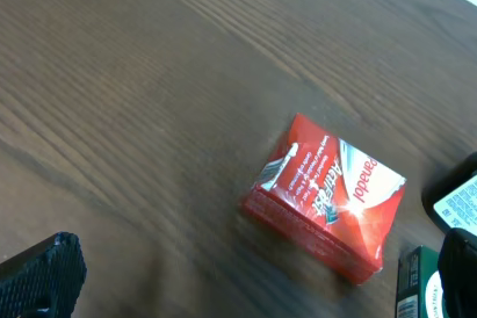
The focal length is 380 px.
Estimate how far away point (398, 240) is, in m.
0.254
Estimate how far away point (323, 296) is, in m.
0.216
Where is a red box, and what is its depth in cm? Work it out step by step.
Location: (325, 194)
Endpoints: (268, 162), (387, 235)
Apparent size = sqrt((387 - 268)^2 + (235 - 162)^2) = 140 px
Physical size ≈ 8.1 cm
Depth = focal length * physical size / apparent size = 380 * 8.1 / 140 = 22.0 cm
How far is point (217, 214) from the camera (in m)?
0.229
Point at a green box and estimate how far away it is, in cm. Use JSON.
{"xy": [420, 303], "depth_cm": 20.4}
